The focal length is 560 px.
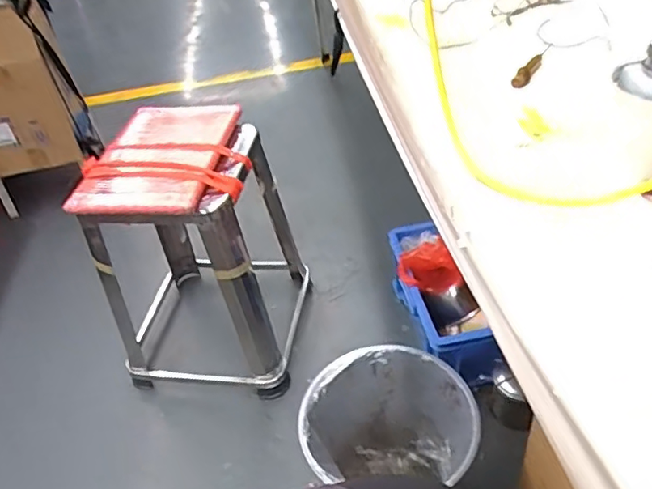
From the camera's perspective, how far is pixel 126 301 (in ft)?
4.08

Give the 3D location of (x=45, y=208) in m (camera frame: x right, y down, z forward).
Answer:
(-1.039, -0.133, 2.088)

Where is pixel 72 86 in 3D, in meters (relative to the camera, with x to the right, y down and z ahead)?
(-1.117, -0.697, 2.481)

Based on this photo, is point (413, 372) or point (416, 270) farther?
point (416, 270)

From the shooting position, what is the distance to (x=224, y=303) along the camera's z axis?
61.25 inches

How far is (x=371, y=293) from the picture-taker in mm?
1469

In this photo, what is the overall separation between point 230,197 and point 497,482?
2.395 ft

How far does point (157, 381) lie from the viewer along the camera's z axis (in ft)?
4.30

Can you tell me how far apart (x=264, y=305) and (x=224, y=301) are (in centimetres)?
14.0

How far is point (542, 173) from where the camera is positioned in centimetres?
48.0

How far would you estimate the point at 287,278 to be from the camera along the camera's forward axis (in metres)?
1.51

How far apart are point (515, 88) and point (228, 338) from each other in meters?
1.12

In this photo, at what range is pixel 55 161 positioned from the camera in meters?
1.94

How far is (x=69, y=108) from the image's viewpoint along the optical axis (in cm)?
231.2

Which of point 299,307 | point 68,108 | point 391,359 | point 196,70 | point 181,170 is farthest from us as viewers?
point 196,70

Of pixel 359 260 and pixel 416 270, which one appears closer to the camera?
pixel 416 270

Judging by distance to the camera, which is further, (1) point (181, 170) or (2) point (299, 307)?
(2) point (299, 307)

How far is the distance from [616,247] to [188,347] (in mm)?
1280

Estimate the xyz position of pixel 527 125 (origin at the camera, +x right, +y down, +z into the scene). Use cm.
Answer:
(19.3, -11.4, 54.0)

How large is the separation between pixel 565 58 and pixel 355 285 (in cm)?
93.3

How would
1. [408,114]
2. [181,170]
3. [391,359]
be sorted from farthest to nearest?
1. [181,170]
2. [391,359]
3. [408,114]

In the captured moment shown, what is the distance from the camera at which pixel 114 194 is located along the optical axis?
3.289ft

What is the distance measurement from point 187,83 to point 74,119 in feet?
2.10
